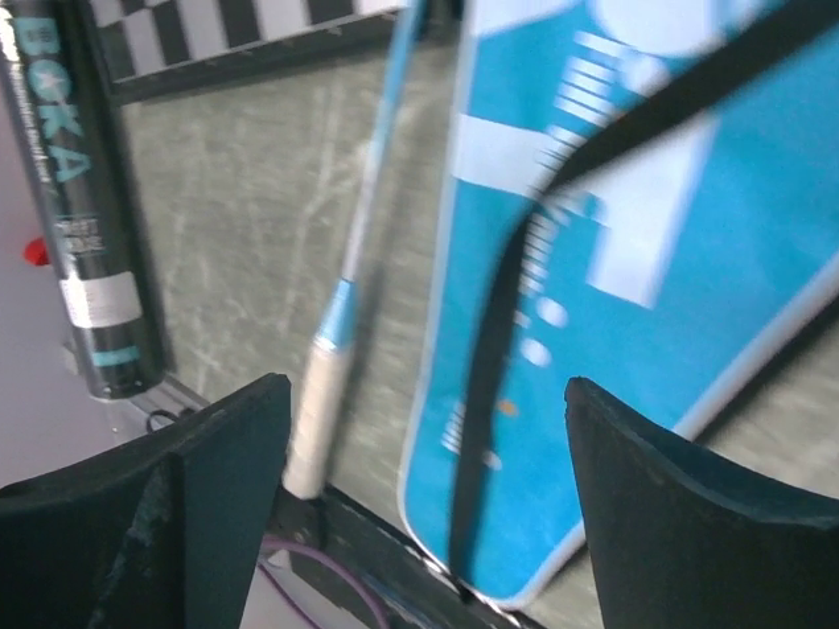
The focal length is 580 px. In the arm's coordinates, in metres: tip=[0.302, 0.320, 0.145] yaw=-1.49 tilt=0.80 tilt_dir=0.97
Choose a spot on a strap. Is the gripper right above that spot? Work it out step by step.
Strap: at (653, 111)
Where the gripper would land: (618, 270)
Gap right in the picture ≈ 0.007 m
Gap up in the picture ≈ 0.063 m
Picture right, in the arm's axes = (cos(yaw), sin(yaw)) = (cos(-1.49), sin(-1.49)) = (0.081, -0.997)
Picture up, in the arm's axes = (-sin(yaw), cos(yaw)) = (0.997, 0.081)
Move = gap right × picture right + gap up × picture up = 0.007 × (0.081, -0.997) + 0.063 × (0.997, 0.081) = (0.063, -0.002) m
Target = tip + move = (0.302, 0.320) + (0.063, -0.002) = (0.365, 0.318) m
Distance to move = √(0.063² + (-0.002)²) = 0.063 m
Lined up (within 0.02 m)? 0.063 ≥ 0.02, so no
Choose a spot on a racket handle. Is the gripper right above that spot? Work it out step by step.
Racket handle: at (330, 360)
Where the gripper would land: (618, 270)
Gap right in the picture ≈ -0.163 m
Gap up in the picture ≈ -0.085 m
Picture right, in the arm's axes = (cos(yaw), sin(yaw)) = (cos(-1.49), sin(-1.49)) = (0.081, -0.997)
Picture up, in the arm's axes = (-sin(yaw), cos(yaw)) = (0.997, 0.081)
Move = gap right × picture right + gap up × picture up = -0.163 × (0.081, -0.997) + (-0.085) × (0.997, 0.081) = (-0.098, 0.156) m
Target = tip + move = (0.302, 0.320) + (-0.098, 0.156) = (0.204, 0.476) m
Distance to move = √((-0.098)² + 0.156²) = 0.184 m
Lined up (within 0.02 m)? 0.184 ≥ 0.02, so no
